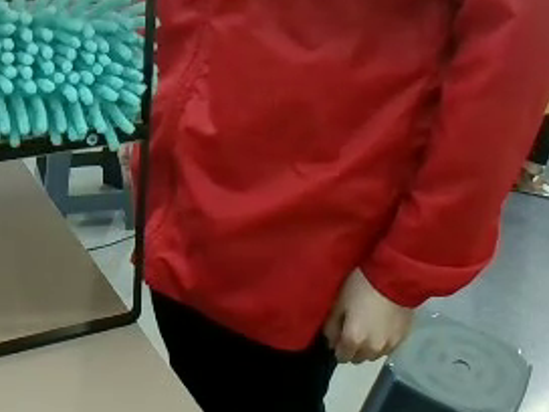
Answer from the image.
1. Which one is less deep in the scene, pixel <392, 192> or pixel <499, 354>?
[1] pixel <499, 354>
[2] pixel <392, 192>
[2]
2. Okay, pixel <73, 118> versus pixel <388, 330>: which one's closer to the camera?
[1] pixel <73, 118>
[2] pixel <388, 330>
[1]
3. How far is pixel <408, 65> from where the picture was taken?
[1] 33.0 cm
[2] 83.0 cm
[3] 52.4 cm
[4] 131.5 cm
[3]
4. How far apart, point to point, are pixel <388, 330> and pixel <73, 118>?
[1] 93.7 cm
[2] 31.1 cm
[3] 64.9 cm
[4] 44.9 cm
[2]
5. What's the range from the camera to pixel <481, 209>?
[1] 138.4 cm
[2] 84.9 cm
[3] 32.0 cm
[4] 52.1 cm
[4]
